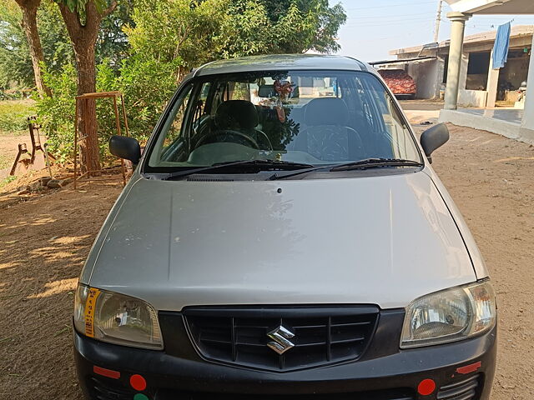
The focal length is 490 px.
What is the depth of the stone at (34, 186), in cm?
763.3
